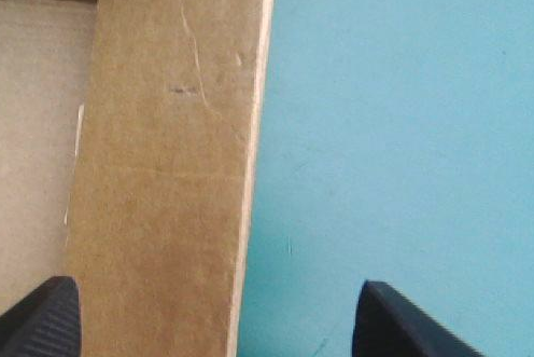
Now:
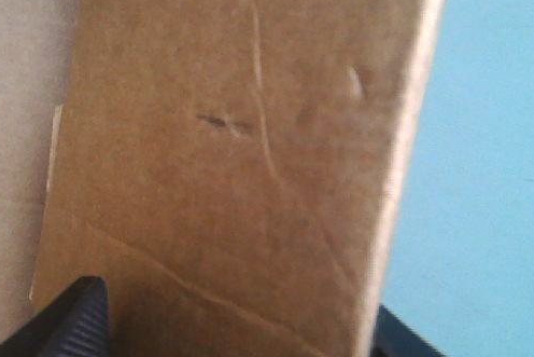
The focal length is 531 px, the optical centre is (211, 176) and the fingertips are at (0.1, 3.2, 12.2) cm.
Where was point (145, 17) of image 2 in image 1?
[136, 48]
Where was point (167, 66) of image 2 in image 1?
[150, 70]
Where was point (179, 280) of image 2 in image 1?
[162, 173]
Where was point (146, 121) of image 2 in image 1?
[140, 99]
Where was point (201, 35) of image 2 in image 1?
[168, 52]
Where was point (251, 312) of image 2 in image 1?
[200, 173]
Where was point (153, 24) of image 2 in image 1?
[141, 50]
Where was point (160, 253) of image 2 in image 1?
[151, 164]
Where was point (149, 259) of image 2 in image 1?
[144, 169]
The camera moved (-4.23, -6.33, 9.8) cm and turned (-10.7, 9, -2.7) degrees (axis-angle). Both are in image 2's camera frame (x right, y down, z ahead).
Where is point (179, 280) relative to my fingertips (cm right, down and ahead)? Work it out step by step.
Match in image 1: (162, 173)
Lens distortion: small
With the camera's turn undone = (162, 173) rotated by (10.7, -9, 2.7) degrees = (77, 66)
Shift in y = 66 - 280 = -214 px
Pixels from centre = 66 - 176 = -110 px
Depth = (focal length * move down - pixels from centre * move ahead) / shift = (531 * (-6.33) - (-110) * 9.8) / (-214) = (-3361.23 - (-1078)) / (-214) = -2283.23 / (-214) = 10.7 cm
Right of the camera = (x - centre x) * depth / focal length = (179 - 211) * 10.7 / 531 = -0.6 cm
Down from the camera = (y - centre y) * depth / focal length = (280 - 176) * 10.7 / 531 = 2.1 cm
Offset = (right, down, depth) - fingertips = (-0.6, 2.1, 10.7) - (0.1, 3.2, 12.2) = (-0.7, -1.1, -1.5) cm
Between the fingers? maybe
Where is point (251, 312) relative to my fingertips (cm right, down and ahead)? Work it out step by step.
Match in image 1: (200, 173)
Lens distortion: small
With the camera's turn undone = (200, 173) rotated by (10.7, -9, 2.7) degrees = (117, 69)
Shift in y = 69 - 312 = -243 px
Pixels from centre = 69 - 176 = -107 px
Depth = (focal length * move down - pixels from centre * move ahead) / shift = (531 * (-6.33) - (-107) * 9.8) / (-243) = (-3361.23 - (-1048.6)) / (-243) = -2312.63 / (-243) = 9.5 cm
Right of the camera = (x - centre x) * depth / focal length = (251 - 211) * 9.5 / 531 = 0.7 cm
Down from the camera = (y - centre y) * depth / focal length = (312 - 176) * 9.5 / 531 = 2.4 cm
Offset = (right, down, depth) - fingertips = (0.7, 2.4, 9.5) - (0.1, 3.2, 12.2) = (0.6, -0.8, -2.7) cm
Between the fingers? maybe
